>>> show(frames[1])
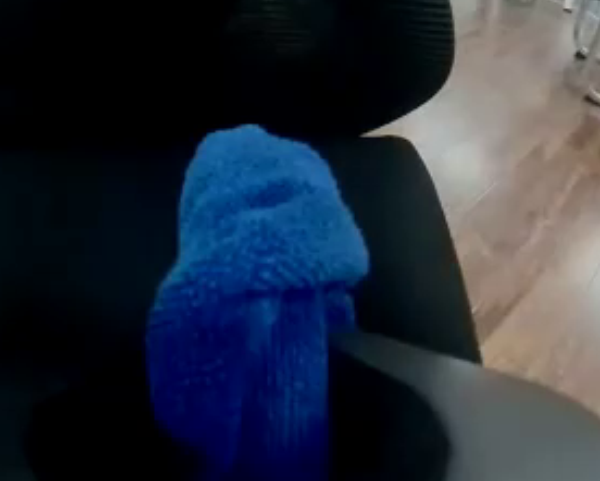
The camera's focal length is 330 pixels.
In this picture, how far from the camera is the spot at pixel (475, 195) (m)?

0.866 metres.

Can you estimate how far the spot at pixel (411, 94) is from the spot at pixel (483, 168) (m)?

0.899 metres.

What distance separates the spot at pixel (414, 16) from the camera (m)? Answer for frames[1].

0.121 metres.

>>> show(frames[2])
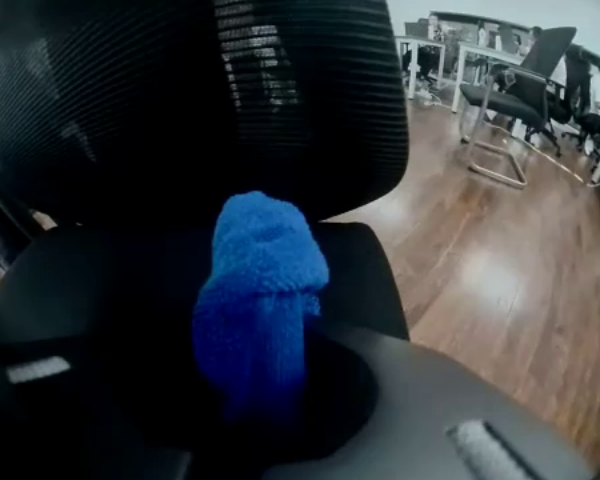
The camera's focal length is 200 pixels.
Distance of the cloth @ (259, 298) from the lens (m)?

0.077 metres.

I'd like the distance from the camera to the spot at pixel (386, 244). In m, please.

0.837 metres.

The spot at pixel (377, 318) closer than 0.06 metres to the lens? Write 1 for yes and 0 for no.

0

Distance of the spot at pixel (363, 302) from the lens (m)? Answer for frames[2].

0.130 metres.

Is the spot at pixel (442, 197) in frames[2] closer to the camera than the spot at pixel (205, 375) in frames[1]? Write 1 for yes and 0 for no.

0

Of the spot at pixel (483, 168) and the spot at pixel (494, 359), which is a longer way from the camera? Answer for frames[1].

The spot at pixel (483, 168).

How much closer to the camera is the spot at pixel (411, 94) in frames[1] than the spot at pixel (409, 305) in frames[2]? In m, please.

0.504 metres.

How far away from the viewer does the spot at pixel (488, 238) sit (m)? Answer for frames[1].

0.790 metres.

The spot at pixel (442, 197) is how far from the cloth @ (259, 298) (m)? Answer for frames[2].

1.237 metres.

